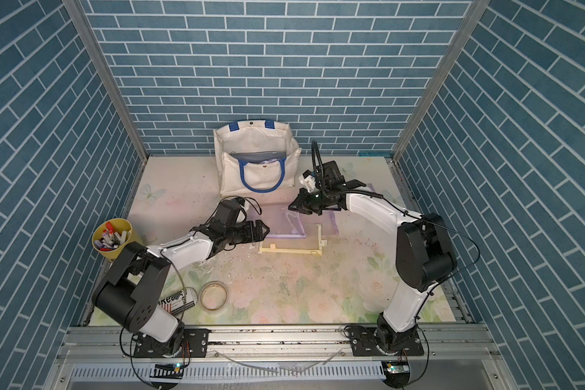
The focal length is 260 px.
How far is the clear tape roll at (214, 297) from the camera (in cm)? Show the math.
Edge pixels: (199, 297), (228, 297)
Real span ≈ 9.1 cm
Span in the image = 228 - 199 = 29 px
Distance from the camera = focal length * real span / span in the image = 260 * 9.1 / 29 = 81.6 cm
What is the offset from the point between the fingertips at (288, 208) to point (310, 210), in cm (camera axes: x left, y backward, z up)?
-5.9, 8.1, 0.3
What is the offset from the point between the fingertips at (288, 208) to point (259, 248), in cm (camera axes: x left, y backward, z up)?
10.2, -2.5, -14.5
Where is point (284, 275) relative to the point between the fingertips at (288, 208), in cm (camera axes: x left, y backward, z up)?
1.5, 2.9, -22.1
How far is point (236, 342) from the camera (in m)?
0.768
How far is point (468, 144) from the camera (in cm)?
84.5
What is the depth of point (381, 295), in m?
0.845
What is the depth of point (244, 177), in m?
0.961
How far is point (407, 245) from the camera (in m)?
0.495
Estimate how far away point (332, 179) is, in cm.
74.9
